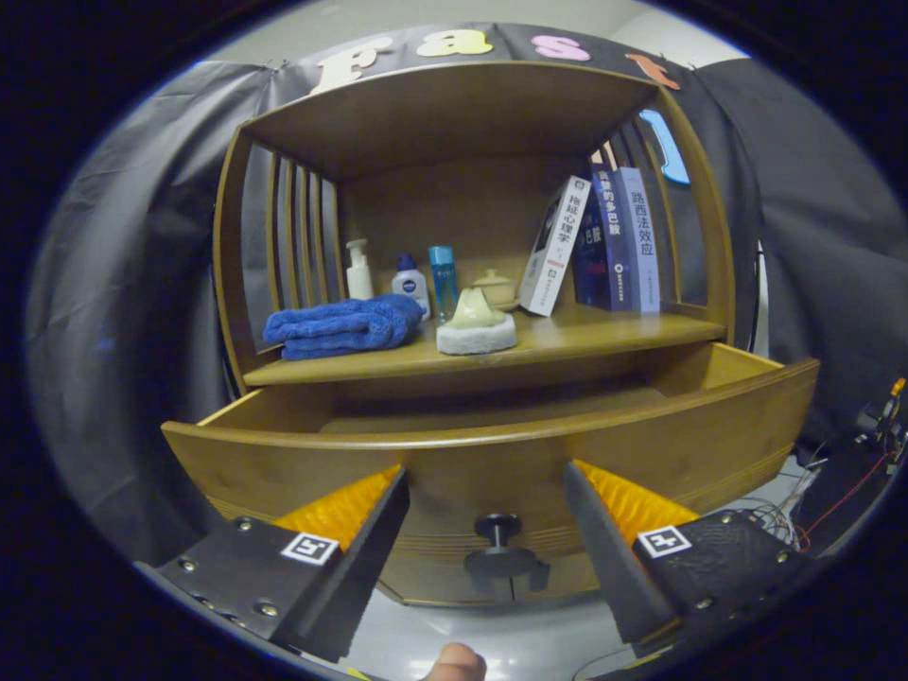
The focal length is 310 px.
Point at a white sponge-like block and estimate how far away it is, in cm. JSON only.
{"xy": [481, 339], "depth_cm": 26.3}
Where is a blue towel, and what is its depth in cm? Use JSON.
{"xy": [342, 327], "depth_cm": 30.1}
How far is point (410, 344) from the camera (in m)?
0.336
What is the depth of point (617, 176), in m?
0.358
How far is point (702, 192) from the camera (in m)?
0.233
